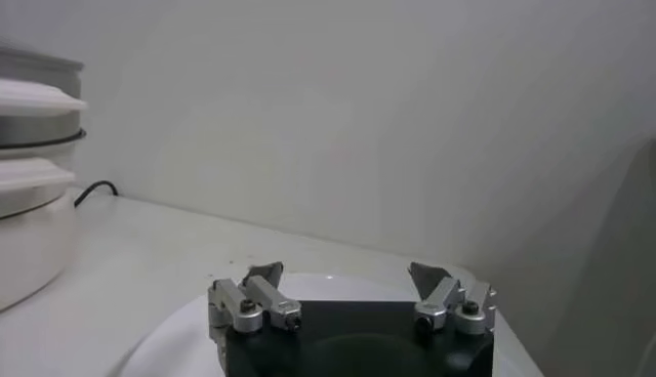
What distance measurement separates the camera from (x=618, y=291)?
1.793 ft

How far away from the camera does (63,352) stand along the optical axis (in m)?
0.259

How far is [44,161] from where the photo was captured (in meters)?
0.275

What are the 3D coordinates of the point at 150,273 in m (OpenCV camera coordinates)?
(-0.210, 0.096, 0.386)

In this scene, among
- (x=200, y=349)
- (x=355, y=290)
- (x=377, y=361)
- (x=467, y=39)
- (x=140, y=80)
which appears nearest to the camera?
(x=377, y=361)

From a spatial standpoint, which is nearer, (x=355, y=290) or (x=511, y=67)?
(x=355, y=290)

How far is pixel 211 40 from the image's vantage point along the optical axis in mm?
548

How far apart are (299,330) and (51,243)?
30.6cm

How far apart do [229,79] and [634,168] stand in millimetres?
649

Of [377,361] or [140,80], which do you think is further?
[140,80]

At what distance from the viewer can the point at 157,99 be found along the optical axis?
0.573m

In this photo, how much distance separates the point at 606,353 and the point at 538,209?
285mm

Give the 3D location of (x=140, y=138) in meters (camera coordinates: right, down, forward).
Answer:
(-0.337, -0.090, 0.588)

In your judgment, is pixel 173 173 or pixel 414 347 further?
pixel 173 173

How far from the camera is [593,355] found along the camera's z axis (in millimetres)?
580

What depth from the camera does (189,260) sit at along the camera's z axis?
0.431m

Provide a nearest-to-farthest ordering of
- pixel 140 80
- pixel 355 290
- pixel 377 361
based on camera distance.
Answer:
pixel 377 361
pixel 355 290
pixel 140 80

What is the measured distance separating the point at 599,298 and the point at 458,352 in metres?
0.593

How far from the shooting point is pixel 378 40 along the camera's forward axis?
50.5 cm

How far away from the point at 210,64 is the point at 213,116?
0.085 m

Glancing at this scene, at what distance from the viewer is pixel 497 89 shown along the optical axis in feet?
1.635

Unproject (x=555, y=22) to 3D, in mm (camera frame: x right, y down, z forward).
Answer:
(316, -238, 471)

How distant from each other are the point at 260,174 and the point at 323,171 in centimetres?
10.8
